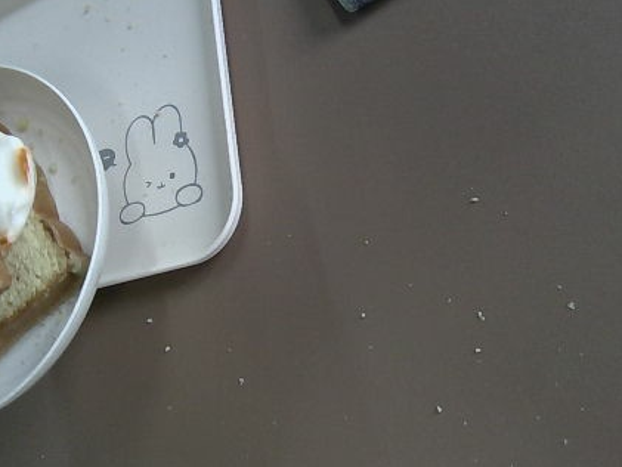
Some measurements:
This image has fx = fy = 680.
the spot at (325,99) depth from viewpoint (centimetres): 35
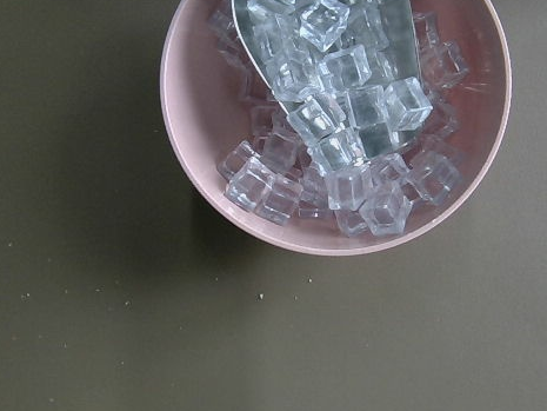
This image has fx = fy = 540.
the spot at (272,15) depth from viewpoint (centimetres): 32
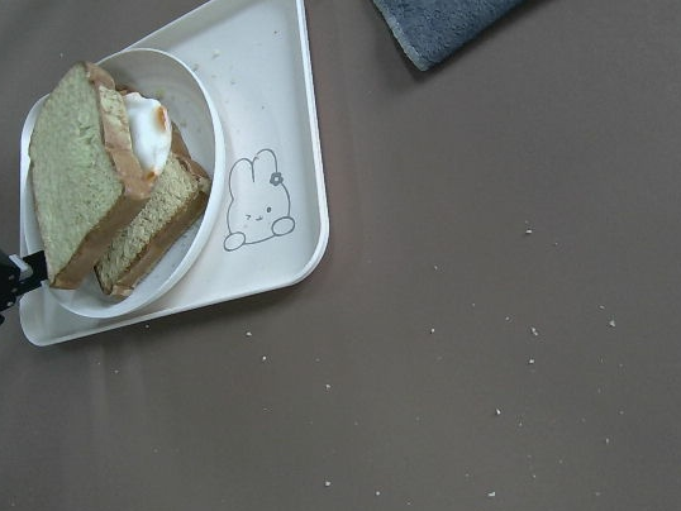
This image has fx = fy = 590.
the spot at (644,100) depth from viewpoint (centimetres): 28
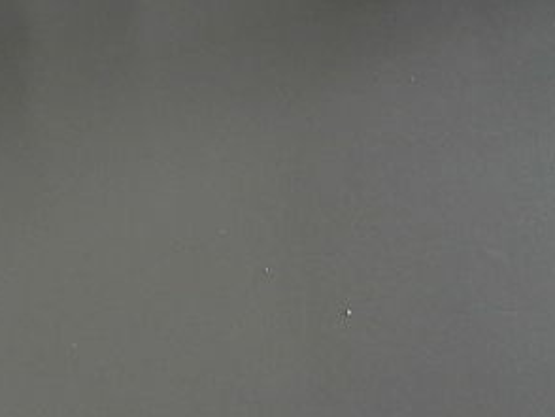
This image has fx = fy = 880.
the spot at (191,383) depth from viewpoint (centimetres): 40
